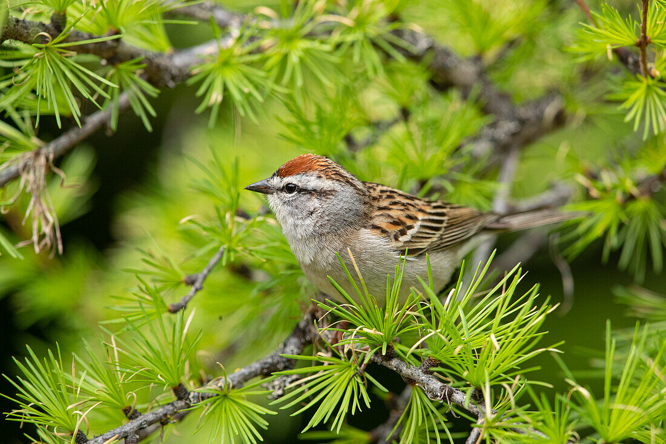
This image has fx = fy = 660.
Which object has the greater depth, point column 275, row 195 or point column 525, row 76?
point column 525, row 76

Checking: how far is the bird at pixel column 375, row 228 from my camera right now in centimetres? Digits only.
25.5

Give the range difference of point column 404, row 66 relative to point column 373, row 275. (Unit: centimetres) Digits only.
5.5

Measure the bird at pixel column 375, row 228 to point column 525, row 76, straight line. (Unit: centimetres) Digits only.
13.2

Estimate, in the real 3D scene, the distance from point column 404, row 66 to point column 373, row 275. (Unit: centimetres) Digits only.
10.4

